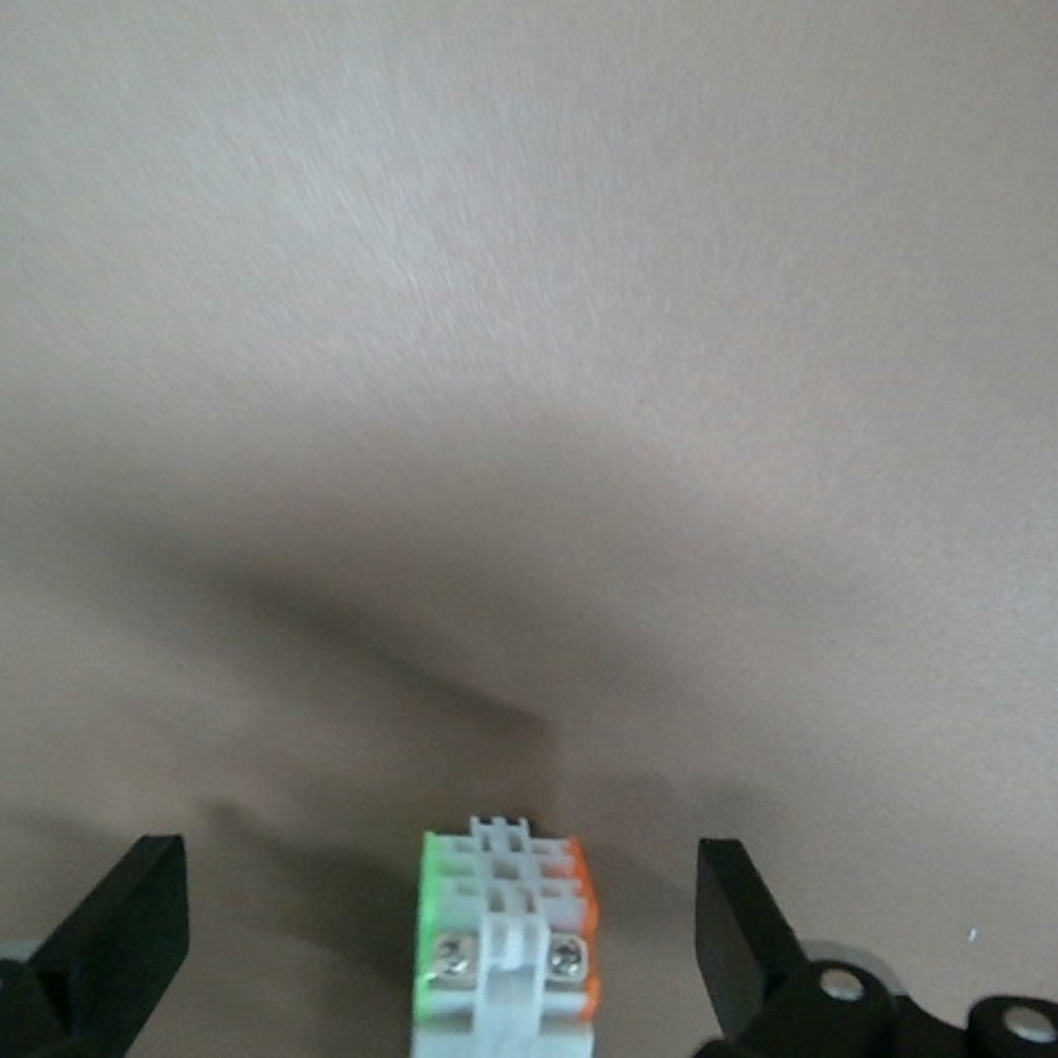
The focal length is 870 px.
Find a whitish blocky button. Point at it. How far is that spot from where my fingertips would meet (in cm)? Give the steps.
Where the fingertips would meet: pixel (444, 858), depth ≈ 16.4 cm
Whitish blocky button: pixel (506, 960), depth ≈ 14.8 cm
Forward = object depth − fingertip depth = 14.8 − 16.4 = -1.6 cm
Right of the fingertips ≈ 1.2 cm
Down from the fingertips ≈ 1.2 cm
Straight-line distance = √(forward² + right² + down²) = √((-1.6)² + 1.2² + 1.2²) = 2.3 cm
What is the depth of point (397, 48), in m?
0.145
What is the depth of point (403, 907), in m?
0.180
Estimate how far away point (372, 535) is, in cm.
16.2
